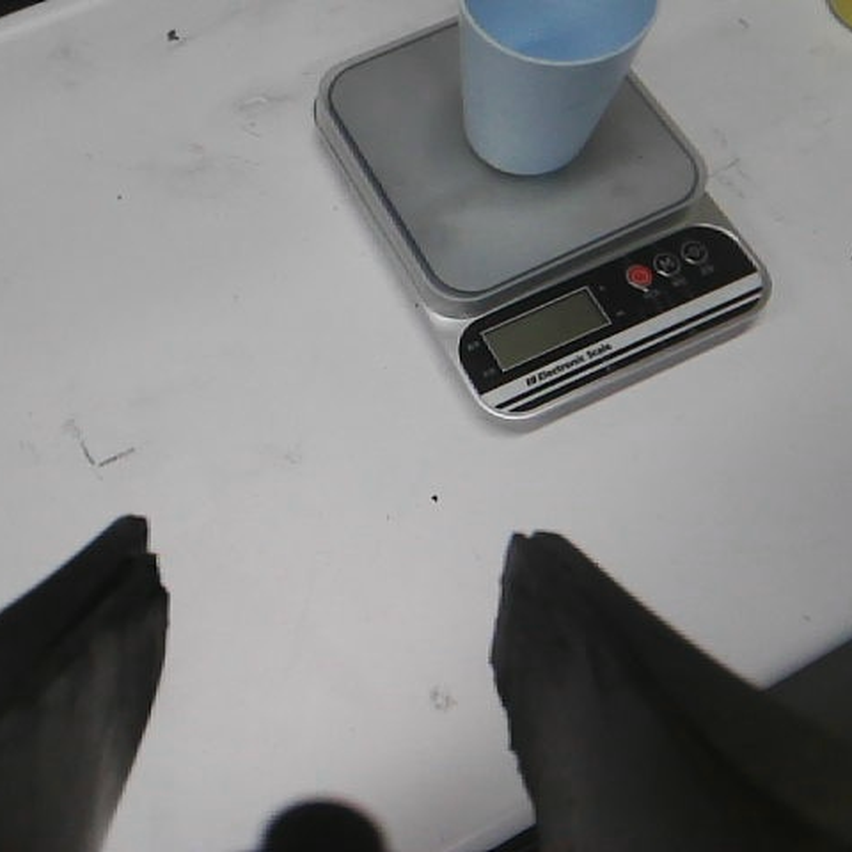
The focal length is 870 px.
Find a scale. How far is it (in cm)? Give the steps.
Location: (567, 283)
Edges: (407, 271), (672, 122)
Apparent size = sqrt((672 - 407)^2 + (271 - 122)^2) = 304 px
Actual size ≈ 14.5 cm
Depth = focal length * actual size / apparent size = 870 * 14.5 / 304 = 41.5 cm
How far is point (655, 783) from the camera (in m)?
0.079
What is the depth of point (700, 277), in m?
0.393
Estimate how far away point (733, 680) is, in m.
0.081
